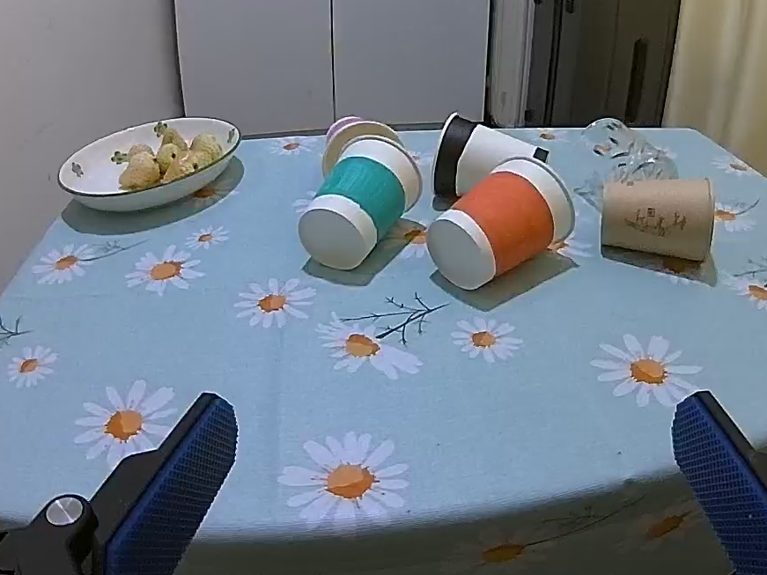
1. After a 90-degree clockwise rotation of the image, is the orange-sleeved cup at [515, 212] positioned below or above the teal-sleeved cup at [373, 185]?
below
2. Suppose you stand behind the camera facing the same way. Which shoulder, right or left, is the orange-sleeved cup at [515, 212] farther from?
left
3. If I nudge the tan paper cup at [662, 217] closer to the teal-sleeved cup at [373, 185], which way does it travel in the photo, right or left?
left
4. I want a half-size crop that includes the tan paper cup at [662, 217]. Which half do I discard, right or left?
left
